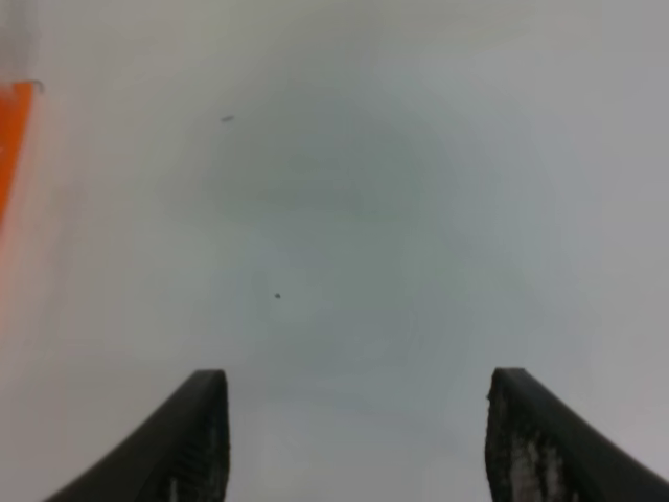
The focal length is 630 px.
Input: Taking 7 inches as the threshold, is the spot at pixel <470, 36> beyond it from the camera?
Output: yes
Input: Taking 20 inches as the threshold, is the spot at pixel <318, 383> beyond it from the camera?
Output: no
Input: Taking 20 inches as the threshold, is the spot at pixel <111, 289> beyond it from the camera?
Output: no
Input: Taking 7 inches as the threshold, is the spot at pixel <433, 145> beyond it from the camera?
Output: yes
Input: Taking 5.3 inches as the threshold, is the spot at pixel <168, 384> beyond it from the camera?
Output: yes
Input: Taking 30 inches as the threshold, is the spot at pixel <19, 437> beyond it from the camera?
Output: no
